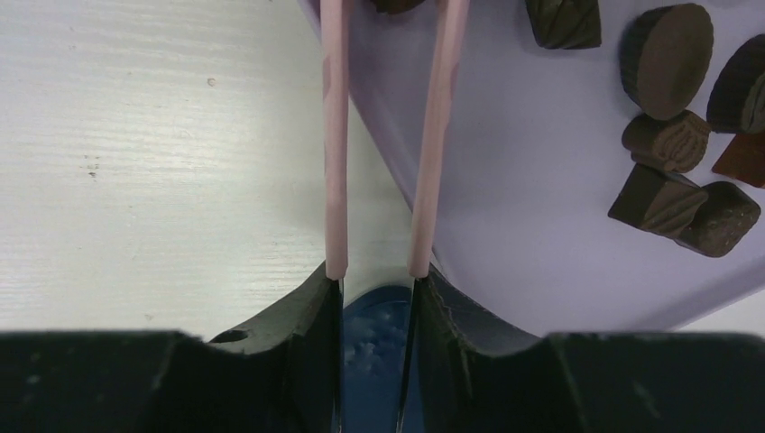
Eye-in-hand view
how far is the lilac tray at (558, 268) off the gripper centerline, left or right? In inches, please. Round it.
About 3 inches right.

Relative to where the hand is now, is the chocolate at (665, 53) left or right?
Hmm, right.

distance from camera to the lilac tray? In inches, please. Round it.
I'd estimate 7 inches.

